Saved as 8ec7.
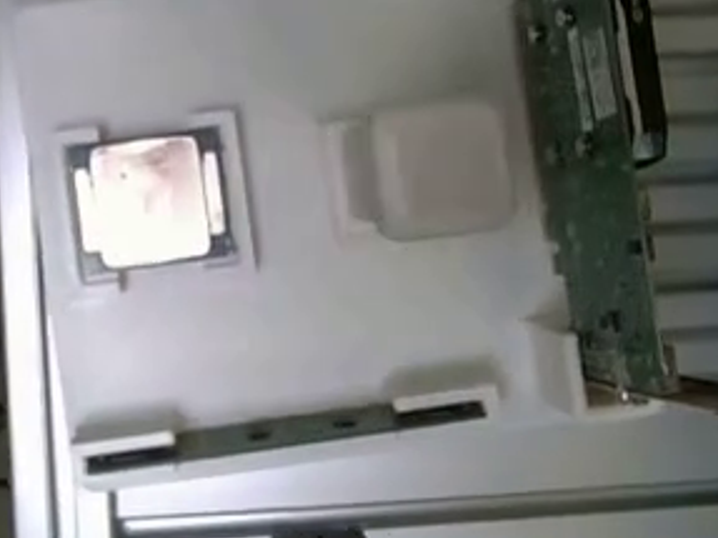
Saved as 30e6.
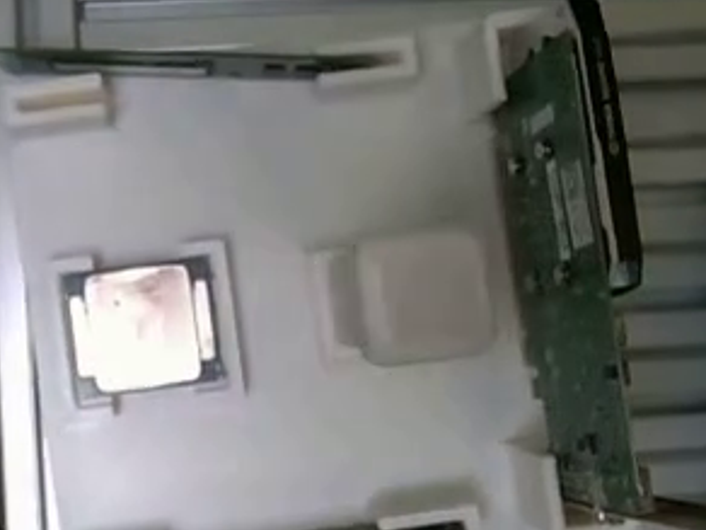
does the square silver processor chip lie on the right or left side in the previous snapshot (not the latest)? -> left
